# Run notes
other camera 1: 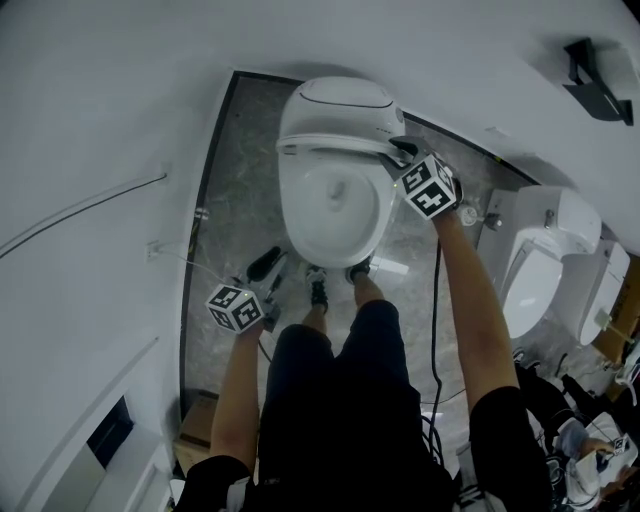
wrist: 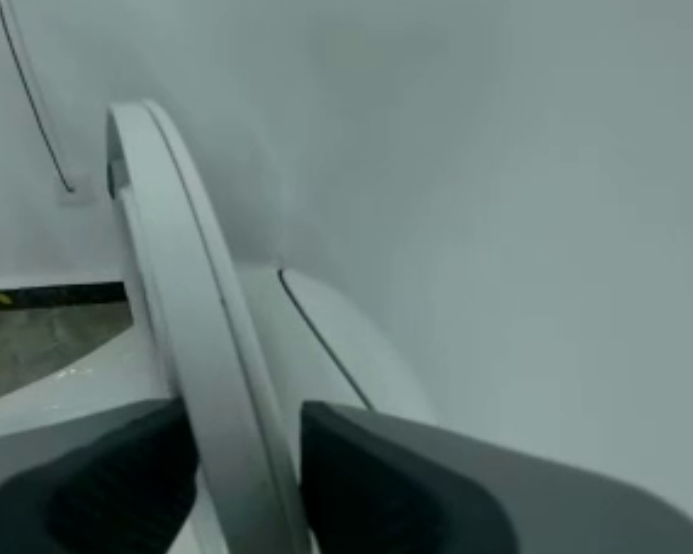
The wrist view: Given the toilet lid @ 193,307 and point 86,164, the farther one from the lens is point 86,164.
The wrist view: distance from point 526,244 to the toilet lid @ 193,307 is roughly 45.6 centimeters
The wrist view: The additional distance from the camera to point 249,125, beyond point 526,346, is 33.7 centimeters.
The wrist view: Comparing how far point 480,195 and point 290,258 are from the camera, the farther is point 290,258.
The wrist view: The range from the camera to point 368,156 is 71.1 centimeters.
